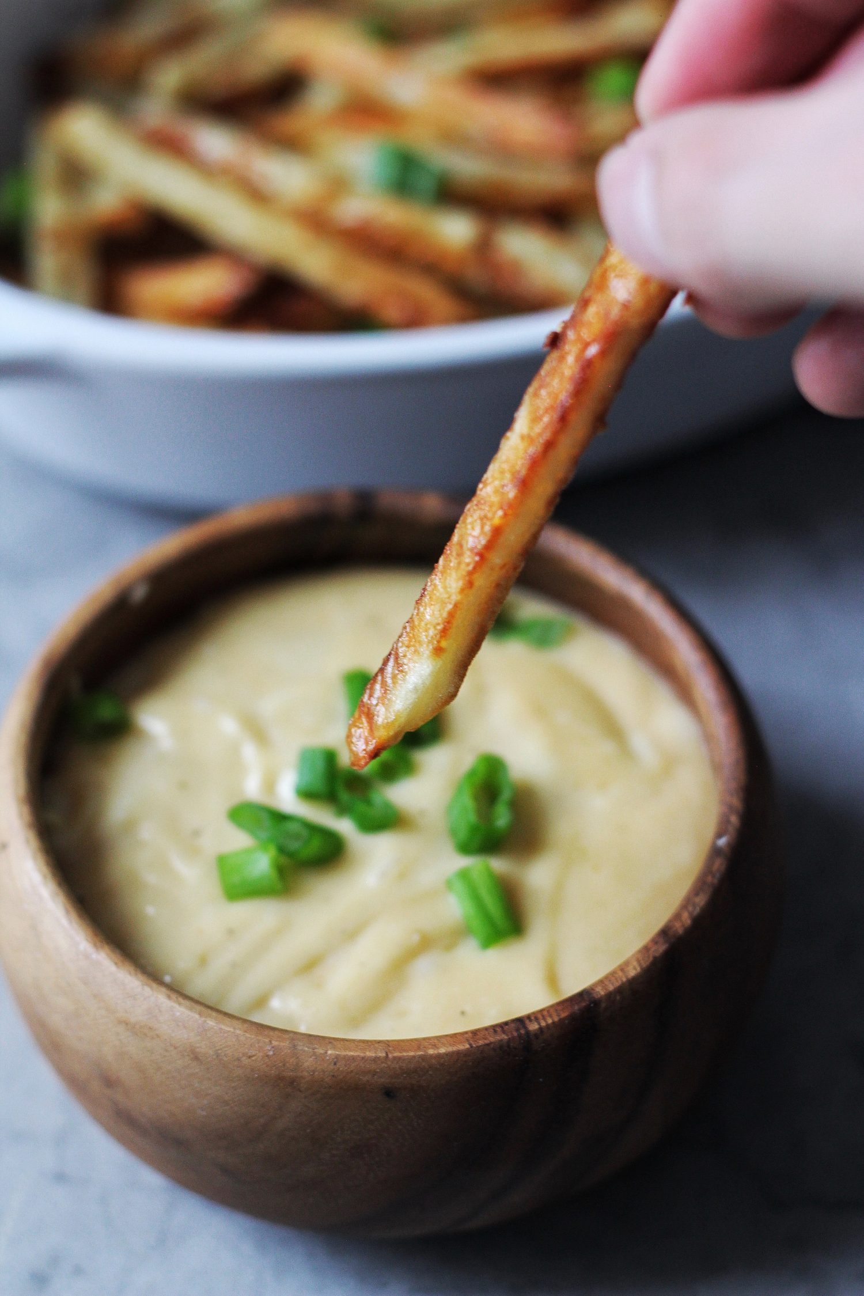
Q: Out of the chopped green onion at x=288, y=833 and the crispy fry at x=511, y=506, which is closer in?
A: the crispy fry
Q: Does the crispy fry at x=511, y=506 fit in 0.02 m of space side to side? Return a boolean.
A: true
